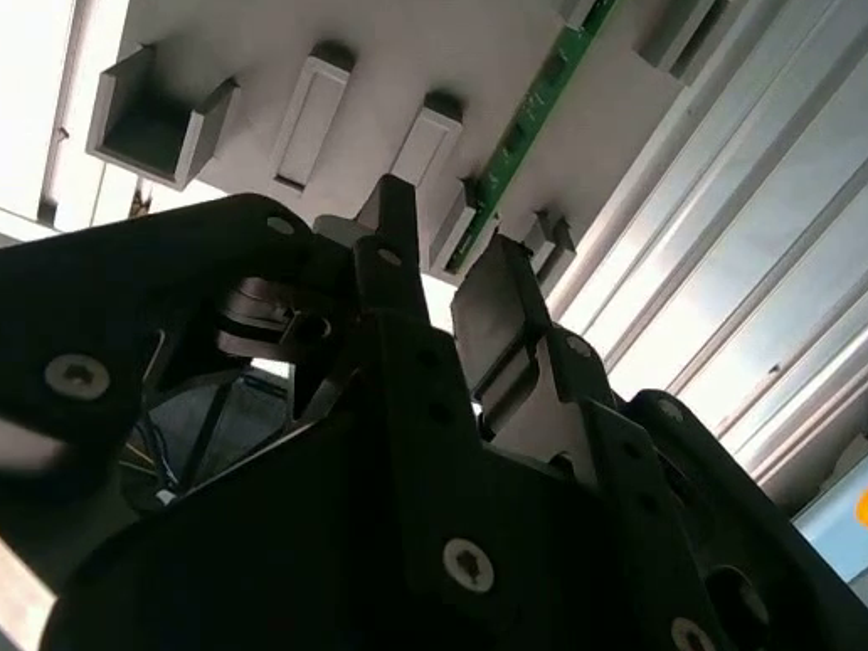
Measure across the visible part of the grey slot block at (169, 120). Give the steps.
True size ≈ 4.7 cm
Endpoints: (98, 92), (218, 140)
Size in the image = √((218 − 98)² + (140 − 92)²) = 129 px
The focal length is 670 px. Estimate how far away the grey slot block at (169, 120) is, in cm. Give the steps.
Distance = focal length × true size / size in the image = 670 × 4.7 / 129 = 24.4 cm
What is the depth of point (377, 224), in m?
0.135
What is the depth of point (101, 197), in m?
0.305
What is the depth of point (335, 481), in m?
0.077
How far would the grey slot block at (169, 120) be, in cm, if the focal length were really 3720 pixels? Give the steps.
Distance = focal length × true size / size in the image = 3720 × 4.7 / 129 = 135.5 cm
